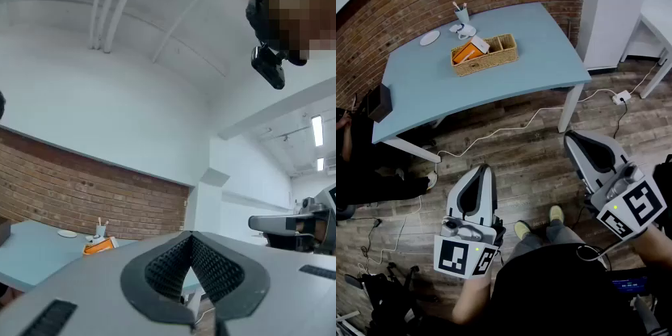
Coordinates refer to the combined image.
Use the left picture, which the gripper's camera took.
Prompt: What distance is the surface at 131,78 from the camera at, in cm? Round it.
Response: 134 cm

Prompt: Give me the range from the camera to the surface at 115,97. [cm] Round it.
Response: 121 cm

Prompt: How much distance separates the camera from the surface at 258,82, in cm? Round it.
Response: 105 cm

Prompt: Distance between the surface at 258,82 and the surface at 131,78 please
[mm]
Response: 1560 mm

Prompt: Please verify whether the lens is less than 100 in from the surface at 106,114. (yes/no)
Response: yes

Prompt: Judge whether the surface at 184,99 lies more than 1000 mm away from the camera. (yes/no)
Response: yes

